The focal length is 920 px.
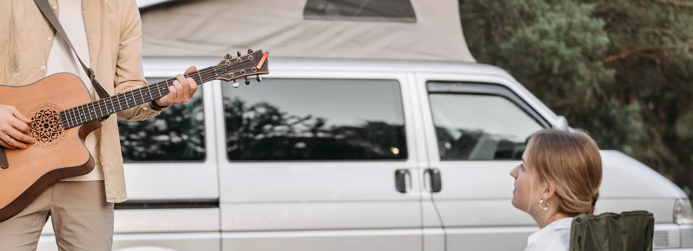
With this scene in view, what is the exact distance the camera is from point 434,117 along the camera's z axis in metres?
5.61

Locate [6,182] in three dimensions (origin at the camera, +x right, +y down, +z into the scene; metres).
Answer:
(-1.13, 0.19, 3.00)

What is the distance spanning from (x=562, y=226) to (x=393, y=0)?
3.30m

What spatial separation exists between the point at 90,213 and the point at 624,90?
12.4m

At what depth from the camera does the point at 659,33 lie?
434 inches

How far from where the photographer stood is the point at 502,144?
571cm

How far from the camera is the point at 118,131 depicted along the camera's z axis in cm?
357

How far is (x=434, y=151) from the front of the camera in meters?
5.54

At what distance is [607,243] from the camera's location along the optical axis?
3.04m

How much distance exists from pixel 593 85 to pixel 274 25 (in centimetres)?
621

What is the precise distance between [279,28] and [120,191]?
2626 millimetres

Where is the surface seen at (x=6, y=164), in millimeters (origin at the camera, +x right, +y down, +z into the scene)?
(-1152, 132, 3039)

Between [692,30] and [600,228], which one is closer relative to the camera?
[600,228]

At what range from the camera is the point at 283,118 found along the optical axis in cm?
535

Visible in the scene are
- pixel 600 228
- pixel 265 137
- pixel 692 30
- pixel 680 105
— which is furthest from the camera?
pixel 680 105

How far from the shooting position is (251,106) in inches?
209

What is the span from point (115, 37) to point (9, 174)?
628 millimetres

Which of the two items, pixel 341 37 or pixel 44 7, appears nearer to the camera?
pixel 44 7

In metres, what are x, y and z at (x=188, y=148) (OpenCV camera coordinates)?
(-0.89, 0.13, 5.12)

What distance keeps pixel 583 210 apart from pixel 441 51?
3.15 metres

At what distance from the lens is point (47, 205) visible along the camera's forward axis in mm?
3088

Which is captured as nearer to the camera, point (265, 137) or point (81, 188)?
point (81, 188)

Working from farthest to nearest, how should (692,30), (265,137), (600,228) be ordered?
(692,30), (265,137), (600,228)
